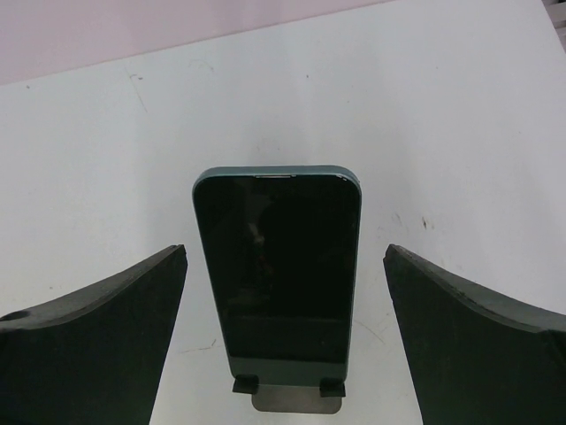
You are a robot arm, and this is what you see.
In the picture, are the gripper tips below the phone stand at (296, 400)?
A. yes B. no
B. no

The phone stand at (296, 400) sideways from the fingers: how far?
Right: 1 centimeter.

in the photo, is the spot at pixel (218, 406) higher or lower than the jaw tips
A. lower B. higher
A. lower

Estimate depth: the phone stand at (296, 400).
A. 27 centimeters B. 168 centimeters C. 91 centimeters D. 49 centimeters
A. 27 centimeters

